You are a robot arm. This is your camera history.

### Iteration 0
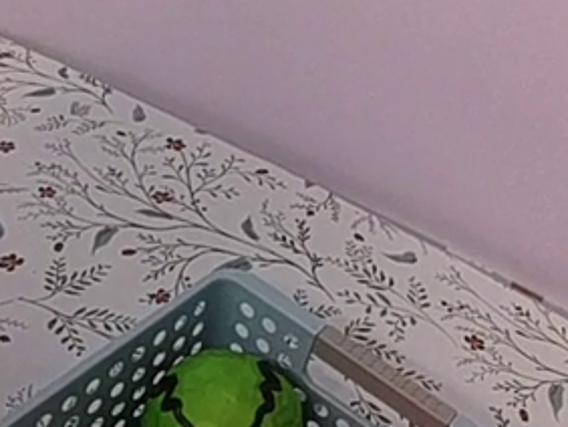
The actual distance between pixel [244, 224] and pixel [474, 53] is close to 21 centimetres.

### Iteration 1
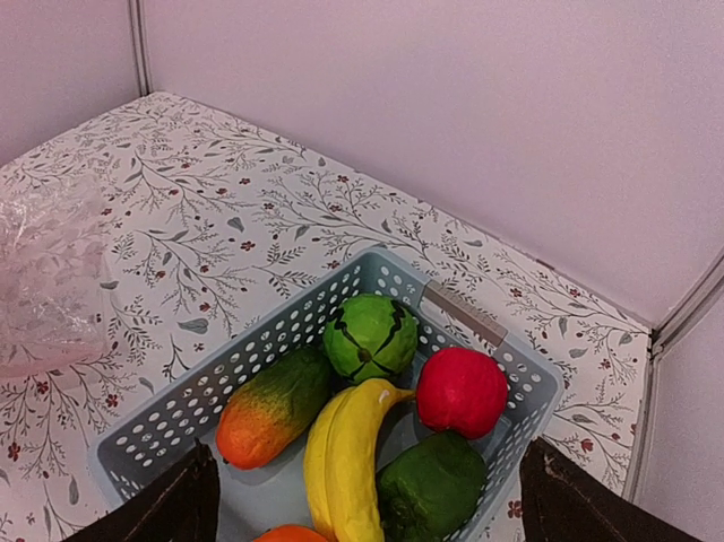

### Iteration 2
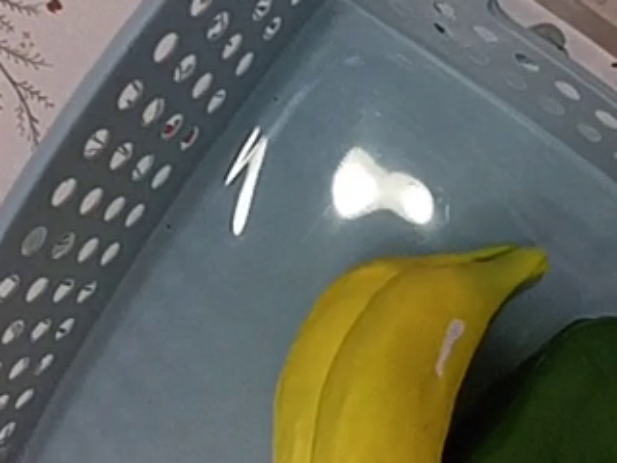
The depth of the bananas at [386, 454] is 15 centimetres.
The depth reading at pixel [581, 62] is 16 centimetres.
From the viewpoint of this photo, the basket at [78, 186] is 16 centimetres away.

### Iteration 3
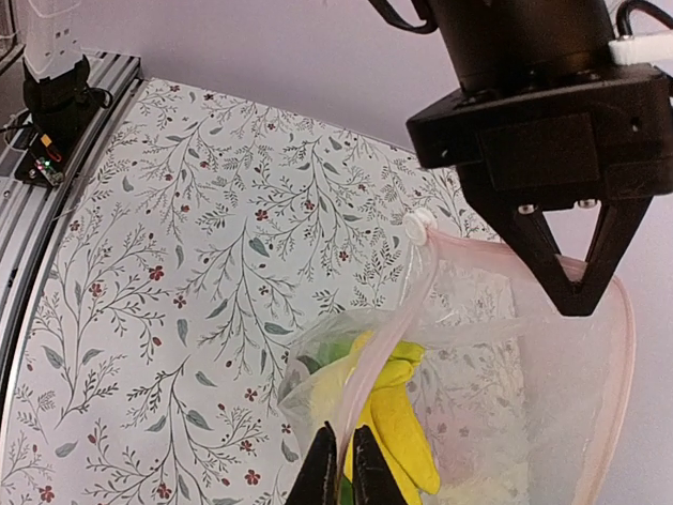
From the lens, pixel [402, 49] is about 55 centimetres away.
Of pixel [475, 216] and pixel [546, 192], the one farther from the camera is pixel [475, 216].
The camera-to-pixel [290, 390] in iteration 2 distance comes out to 19 centimetres.
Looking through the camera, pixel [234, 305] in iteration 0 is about 36 centimetres away.
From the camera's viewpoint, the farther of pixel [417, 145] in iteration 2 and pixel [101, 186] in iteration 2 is pixel [417, 145] in iteration 2.
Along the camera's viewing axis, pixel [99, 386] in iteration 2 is 23 centimetres out.
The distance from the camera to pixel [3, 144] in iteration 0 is 55 centimetres.
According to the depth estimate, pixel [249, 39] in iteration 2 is 20 centimetres from the camera.
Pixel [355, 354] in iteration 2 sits 16 centimetres from the camera.
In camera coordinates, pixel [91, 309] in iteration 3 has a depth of 34 centimetres.
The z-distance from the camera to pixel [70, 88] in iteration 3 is 33 centimetres.
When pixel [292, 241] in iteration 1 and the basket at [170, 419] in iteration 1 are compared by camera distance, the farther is pixel [292, 241] in iteration 1.
